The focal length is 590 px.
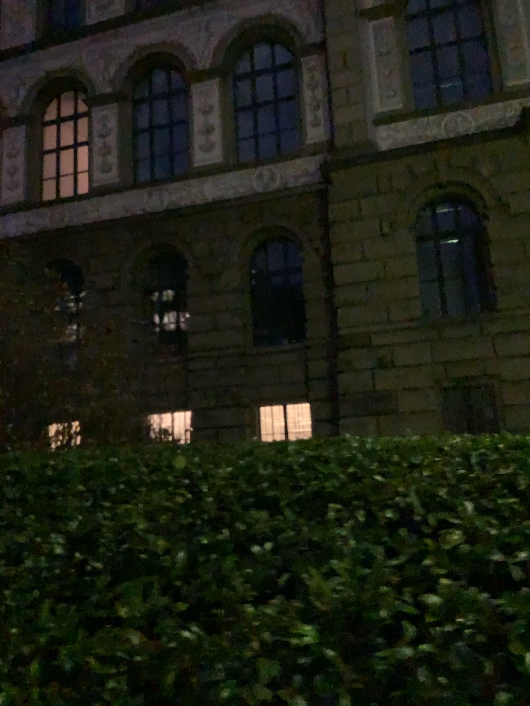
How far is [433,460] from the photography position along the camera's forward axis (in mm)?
2018

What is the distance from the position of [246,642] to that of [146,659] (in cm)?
24

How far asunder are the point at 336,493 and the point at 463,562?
51 centimetres

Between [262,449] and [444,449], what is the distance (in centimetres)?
73

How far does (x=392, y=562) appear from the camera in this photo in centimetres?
150

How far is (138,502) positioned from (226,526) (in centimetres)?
32

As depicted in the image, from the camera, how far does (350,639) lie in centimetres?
135

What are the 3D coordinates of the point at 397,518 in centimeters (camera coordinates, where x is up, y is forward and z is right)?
(-52, 177, 40)

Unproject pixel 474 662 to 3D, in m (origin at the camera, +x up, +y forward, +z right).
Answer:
(-0.65, 1.22, 0.43)

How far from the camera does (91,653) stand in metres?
1.40

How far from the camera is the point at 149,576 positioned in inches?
64.8

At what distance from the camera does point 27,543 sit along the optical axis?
71.7 inches

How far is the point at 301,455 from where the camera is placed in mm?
2271

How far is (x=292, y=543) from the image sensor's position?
167 cm

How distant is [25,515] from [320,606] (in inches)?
44.2

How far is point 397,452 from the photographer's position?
2.15 metres

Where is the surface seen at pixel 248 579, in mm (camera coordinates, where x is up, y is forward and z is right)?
(-614, 1556, -40)
